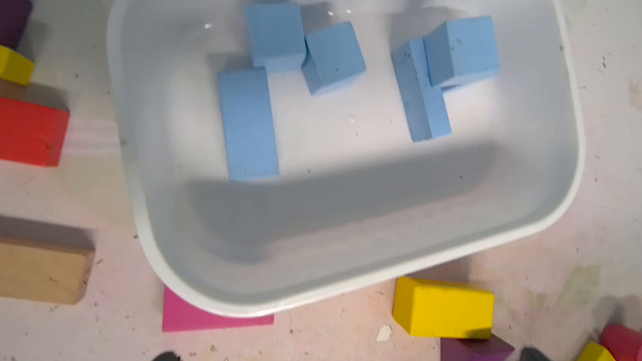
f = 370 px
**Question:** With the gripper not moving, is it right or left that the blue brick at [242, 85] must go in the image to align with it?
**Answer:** Right.

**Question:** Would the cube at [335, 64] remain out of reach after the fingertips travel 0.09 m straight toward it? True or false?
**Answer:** True.

